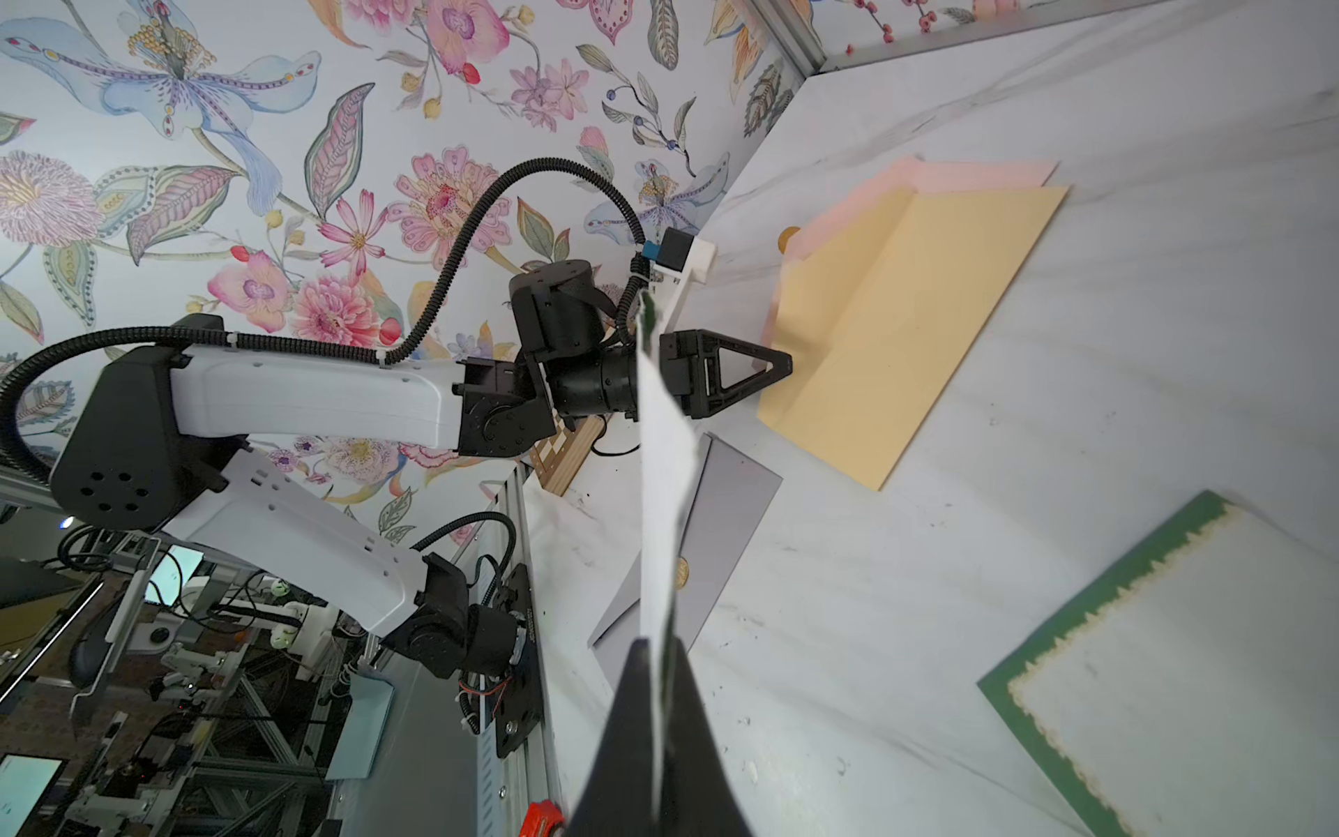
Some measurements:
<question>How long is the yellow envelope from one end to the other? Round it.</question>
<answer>Somewhere around 9 inches.</answer>
